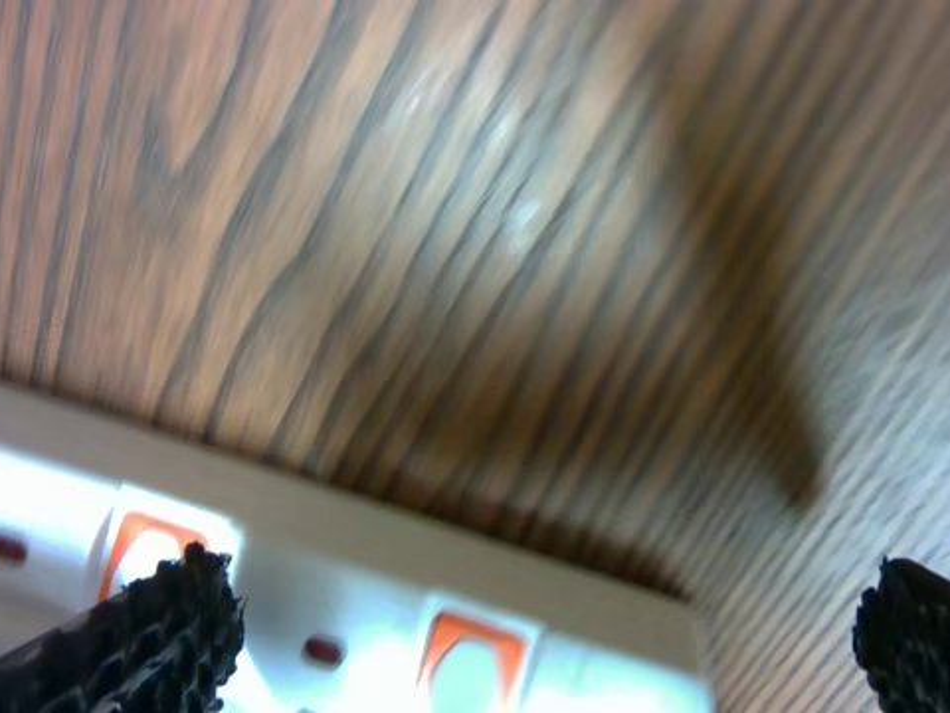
which way to nudge the arm for the small red light located at (x=321, y=650), left or right
Left

Where along the depth axis is the small red light located at (x=321, y=650), counting from the camera, in millimetres?
104 millimeters

From the hand camera, give the small red light located at (x=321, y=650)'s vertical offset from the gripper centerline. Use millimetres.
17 millimeters down

